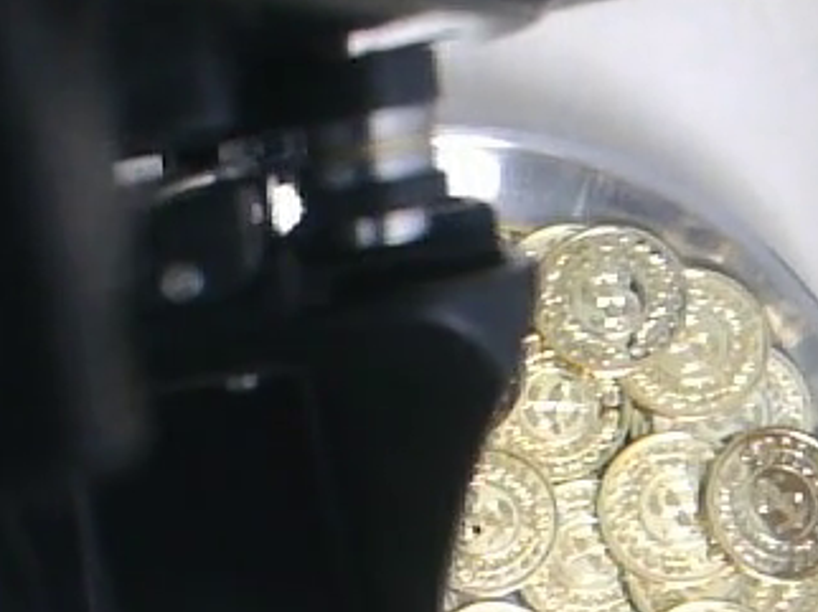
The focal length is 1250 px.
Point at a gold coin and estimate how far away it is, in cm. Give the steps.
Location: (778, 504)
Edge pixels: (778, 430), (778, 577)
Apparent size = 577 - 430 = 147 px
Real size ~ 3.2 cm
Distance = focal length * real size / apparent size = 1250 * 3.2 / 147 = 27.2 cm
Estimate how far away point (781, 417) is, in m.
0.278
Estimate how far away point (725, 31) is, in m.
0.286
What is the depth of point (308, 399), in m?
0.083
